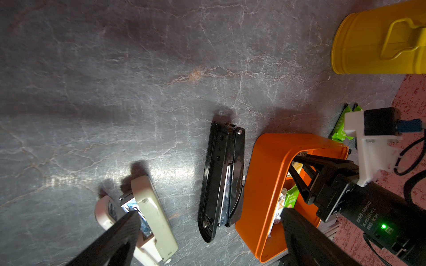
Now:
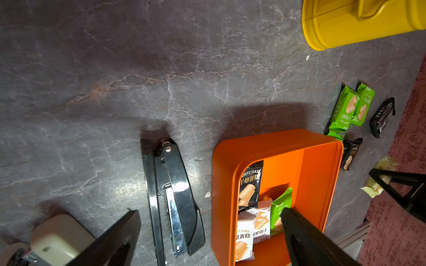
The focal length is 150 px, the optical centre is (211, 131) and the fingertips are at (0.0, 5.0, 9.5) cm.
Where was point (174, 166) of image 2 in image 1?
[239, 147]
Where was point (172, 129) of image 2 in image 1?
[234, 117]
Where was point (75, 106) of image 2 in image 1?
[177, 84]
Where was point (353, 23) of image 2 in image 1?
[373, 59]
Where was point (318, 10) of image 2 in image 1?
[348, 43]
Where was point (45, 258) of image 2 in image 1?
[142, 208]
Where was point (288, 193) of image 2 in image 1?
[296, 187]
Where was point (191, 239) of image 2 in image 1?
[232, 212]
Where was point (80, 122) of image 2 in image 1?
[177, 98]
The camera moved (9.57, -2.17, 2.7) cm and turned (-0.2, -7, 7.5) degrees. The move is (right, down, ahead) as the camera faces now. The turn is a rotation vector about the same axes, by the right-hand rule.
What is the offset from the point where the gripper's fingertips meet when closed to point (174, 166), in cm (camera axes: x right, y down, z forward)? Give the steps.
In image 1: (239, 147)
Lens distortion: small
Corrected for the turn = (239, 147) rotated by (0.2, 7, -7.5) degrees = (260, 142)
Shift in x = 260 - 174 = 86 px
Pixels from centre = 260 - 211 = 49 px
Depth = (focal length * move right - pixels from centre * move ahead) / shift = (150 * 9.57 - 49 * 2.7) / 86 = (1435.5 - 132.3) / 86 = 1303.2 / 86 = 15.2 cm
Right of the camera ~ -3.7 cm
Down from the camera ~ 3.3 cm
From the fingertips = (right, down, depth) - fingertips = (-3.7, 3.3, 15.2) - (0.0, 5.0, 9.5) = (-3.7, -1.7, 5.7) cm
Between the fingers? no
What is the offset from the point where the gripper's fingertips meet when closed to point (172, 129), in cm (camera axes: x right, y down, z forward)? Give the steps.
In image 1: (234, 117)
Lens distortion: small
Corrected for the turn = (234, 117) rotated by (0.2, 7, -7.5) degrees = (251, 112)
Shift in x = 251 - 172 = 79 px
Pixels from centre = 251 - 211 = 40 px
Depth = (focal length * move right - pixels from centre * move ahead) / shift = (150 * 9.57 - 40 * 2.7) / 79 = (1435.5 - 108) / 79 = 1327.5 / 79 = 16.8 cm
Right of the camera = (x - centre x) * depth / focal length = (172 - 211) * 16.8 / 150 = -4.4 cm
Down from the camera = (y - centre y) * depth / focal length = (129 - 131) * 16.8 / 150 = -0.2 cm
From the fingertips = (right, down, depth) - fingertips = (-4.4, -0.2, 16.8) - (0.0, 5.0, 9.5) = (-4.4, -5.2, 7.3) cm
Between the fingers? no
